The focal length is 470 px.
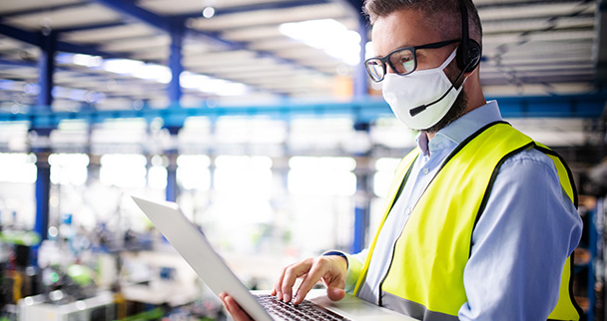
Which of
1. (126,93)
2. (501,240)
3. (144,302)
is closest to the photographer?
(501,240)

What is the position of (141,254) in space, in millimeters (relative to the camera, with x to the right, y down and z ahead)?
(-3193, 1856, 9246)

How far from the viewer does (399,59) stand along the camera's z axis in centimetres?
125

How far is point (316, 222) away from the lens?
14.2 meters

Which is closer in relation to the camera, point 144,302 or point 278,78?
point 144,302

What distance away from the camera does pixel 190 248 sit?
46.7 inches

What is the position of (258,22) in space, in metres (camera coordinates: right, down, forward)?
(-0.79, -2.39, 8.13)

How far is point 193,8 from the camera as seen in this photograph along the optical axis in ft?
25.7

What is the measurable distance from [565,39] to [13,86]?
14553 mm

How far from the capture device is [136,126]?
1260 cm

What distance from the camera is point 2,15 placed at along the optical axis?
862cm

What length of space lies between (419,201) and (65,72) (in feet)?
43.1

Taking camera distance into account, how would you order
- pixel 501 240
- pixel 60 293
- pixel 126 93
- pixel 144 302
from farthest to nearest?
pixel 126 93 → pixel 144 302 → pixel 60 293 → pixel 501 240

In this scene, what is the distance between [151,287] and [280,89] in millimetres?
7494

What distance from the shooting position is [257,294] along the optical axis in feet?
4.29

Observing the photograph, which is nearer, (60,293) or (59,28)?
(60,293)

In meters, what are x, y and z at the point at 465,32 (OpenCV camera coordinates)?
(0.42, -0.33, 1.21)

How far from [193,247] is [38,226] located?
34.0 ft

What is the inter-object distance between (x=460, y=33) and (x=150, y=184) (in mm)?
14722

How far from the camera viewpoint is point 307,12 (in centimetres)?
744

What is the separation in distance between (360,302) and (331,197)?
11837 mm

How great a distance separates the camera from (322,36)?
8.49 metres
